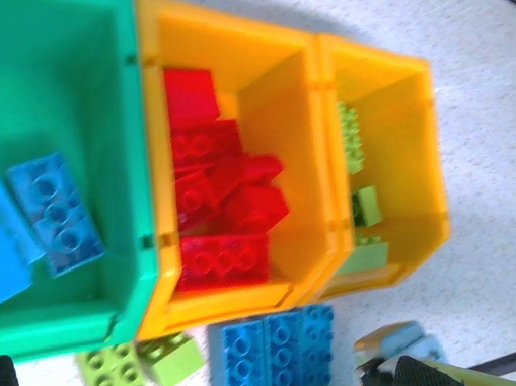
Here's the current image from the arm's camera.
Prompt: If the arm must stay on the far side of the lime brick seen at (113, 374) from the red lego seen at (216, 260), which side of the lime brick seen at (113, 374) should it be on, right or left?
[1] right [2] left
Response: [2]

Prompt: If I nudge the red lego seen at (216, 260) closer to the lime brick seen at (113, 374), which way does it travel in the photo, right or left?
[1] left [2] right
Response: [1]

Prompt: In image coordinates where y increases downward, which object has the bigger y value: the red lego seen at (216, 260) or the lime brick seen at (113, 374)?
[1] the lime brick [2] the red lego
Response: [1]

